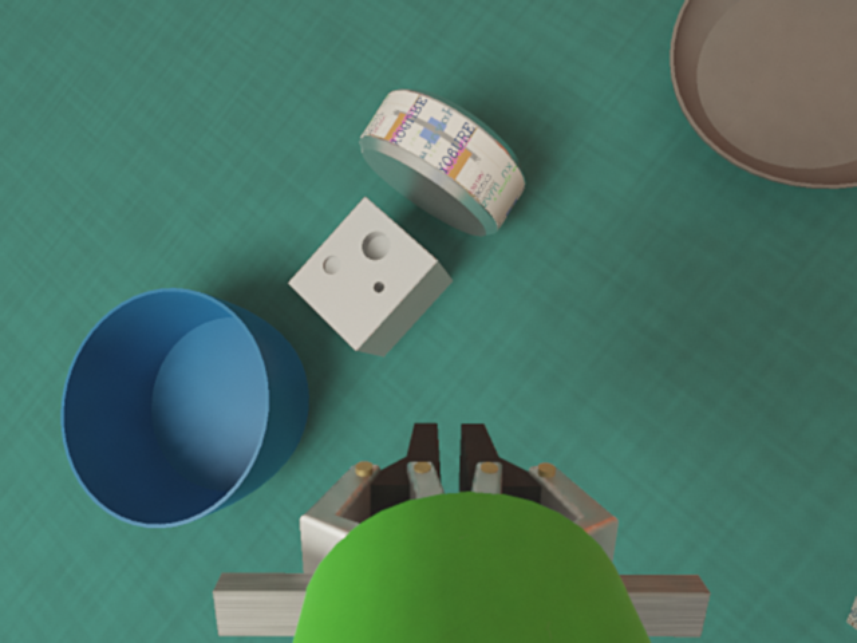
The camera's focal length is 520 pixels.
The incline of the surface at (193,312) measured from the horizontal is 81 deg.
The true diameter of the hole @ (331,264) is 0.01 m.
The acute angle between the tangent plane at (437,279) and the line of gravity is 0 deg.
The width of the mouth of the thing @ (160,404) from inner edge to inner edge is 0.12 m.
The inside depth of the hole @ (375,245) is 0.01 m.
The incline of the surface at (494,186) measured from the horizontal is 59 deg.
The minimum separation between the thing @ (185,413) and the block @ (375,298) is 0.03 m.
